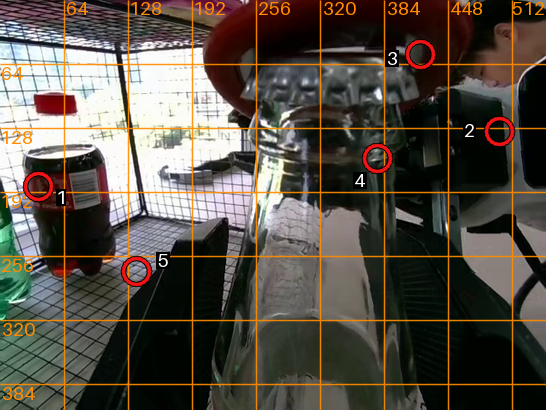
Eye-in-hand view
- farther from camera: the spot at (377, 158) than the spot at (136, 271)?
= no
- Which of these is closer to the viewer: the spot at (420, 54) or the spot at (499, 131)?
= spot at (420, 54)
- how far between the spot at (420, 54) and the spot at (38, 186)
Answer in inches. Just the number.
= 11.4
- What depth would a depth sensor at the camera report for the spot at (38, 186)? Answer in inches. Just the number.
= 10.3
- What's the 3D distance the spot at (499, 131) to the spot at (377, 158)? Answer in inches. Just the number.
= 3.9
